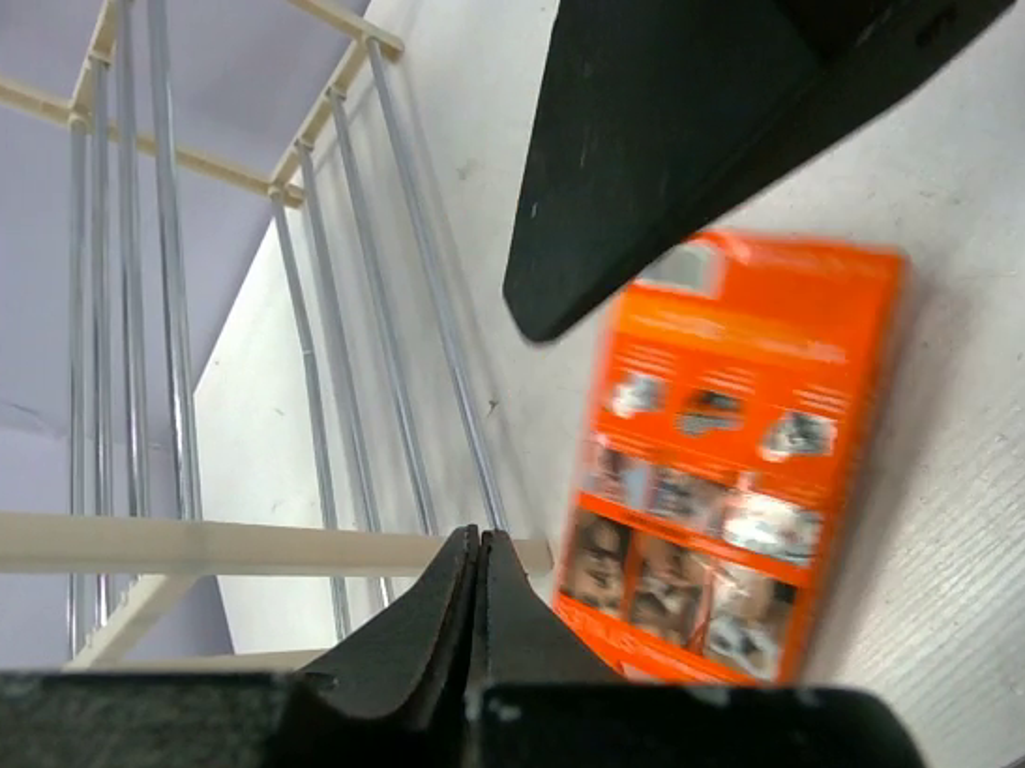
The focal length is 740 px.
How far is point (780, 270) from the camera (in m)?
0.280
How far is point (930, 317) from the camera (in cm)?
26.6
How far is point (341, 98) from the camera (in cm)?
63.4
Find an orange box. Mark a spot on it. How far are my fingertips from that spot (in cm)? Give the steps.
Where the fingertips would meet: at (486, 542), depth ≈ 14.9 cm
Orange box: at (737, 373), depth ≈ 28.6 cm
Ahead = object depth − fingertip depth = 28.6 − 14.9 = 13.7 cm
Right of the fingertips ≈ 9.3 cm
Down from the fingertips ≈ -5.0 cm
Total distance = √(ahead² + right² + down²) = √(13.7² + 9.3² + (-5.0)²) = 17.3 cm
